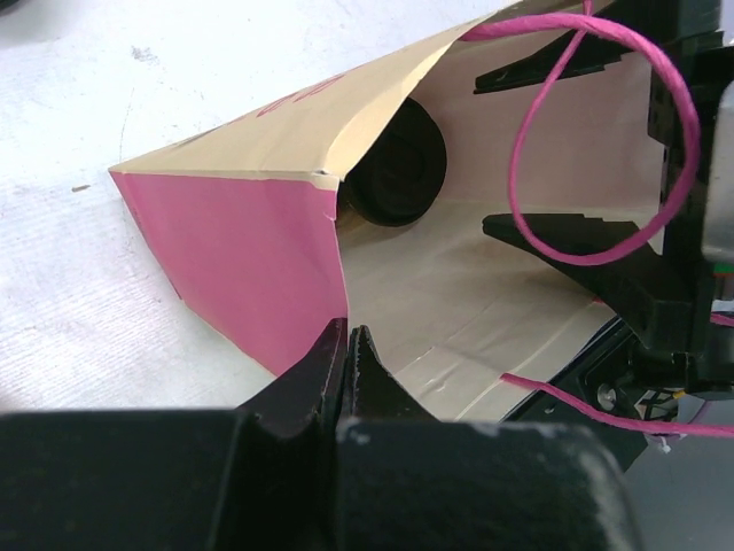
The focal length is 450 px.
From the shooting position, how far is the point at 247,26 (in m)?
0.42

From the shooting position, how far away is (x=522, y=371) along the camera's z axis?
194mm

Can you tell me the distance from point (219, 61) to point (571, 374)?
48.9 centimetres

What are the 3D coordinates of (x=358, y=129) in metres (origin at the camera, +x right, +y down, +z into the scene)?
(-0.002, -0.038, 0.114)

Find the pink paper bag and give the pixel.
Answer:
(241, 253)

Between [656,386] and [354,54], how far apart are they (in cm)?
50.6

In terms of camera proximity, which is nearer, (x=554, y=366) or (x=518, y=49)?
(x=554, y=366)

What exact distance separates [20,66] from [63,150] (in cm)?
7.0

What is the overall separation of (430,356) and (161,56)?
347 mm

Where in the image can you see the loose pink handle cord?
(596, 138)

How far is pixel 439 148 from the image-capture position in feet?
1.06

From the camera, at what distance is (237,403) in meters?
0.35

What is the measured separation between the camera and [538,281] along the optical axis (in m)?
0.24

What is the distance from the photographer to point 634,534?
0.094 ft

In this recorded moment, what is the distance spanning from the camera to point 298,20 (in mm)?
447

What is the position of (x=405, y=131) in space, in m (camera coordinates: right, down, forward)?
(0.027, -0.099, 0.298)

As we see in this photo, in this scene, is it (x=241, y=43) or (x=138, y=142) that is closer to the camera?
(x=138, y=142)

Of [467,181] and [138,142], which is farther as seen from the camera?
[138,142]

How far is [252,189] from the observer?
138mm
